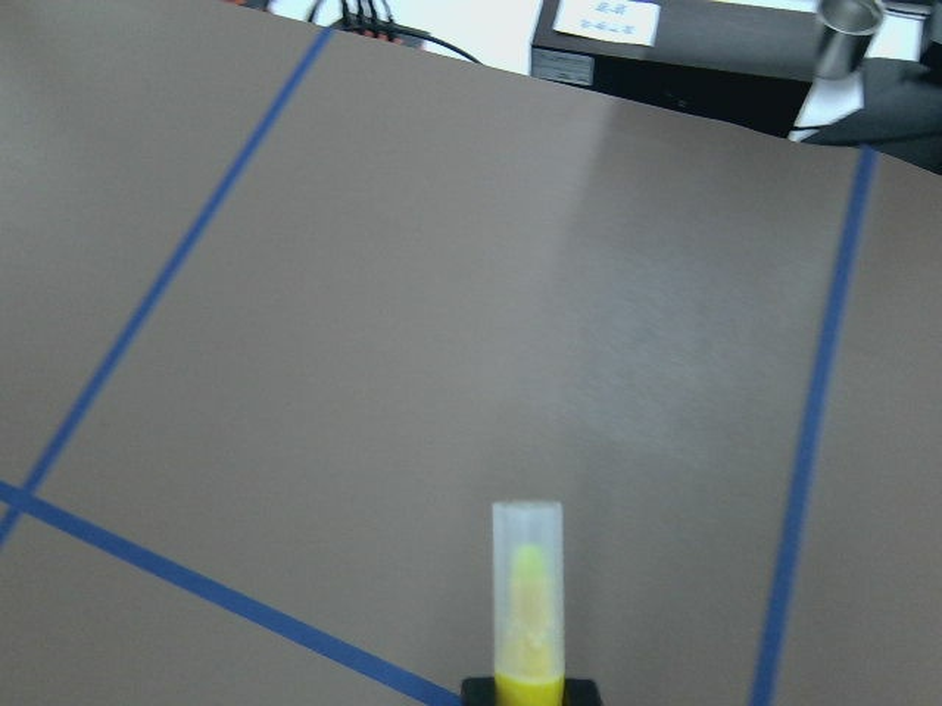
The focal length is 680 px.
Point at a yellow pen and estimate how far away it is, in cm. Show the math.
Position in the image: (527, 528)
Opposite edges: (495, 604), (563, 603)
Span in pixels = √((563 - 495)² + (604 - 603)²) = 68 px
True span ≈ 1.6 cm
Depth = focal length × true span / span in pixels = 680 × 1.6 / 68 = 16.0 cm
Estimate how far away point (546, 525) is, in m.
0.158
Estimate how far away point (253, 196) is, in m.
0.589
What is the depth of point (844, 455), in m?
0.413
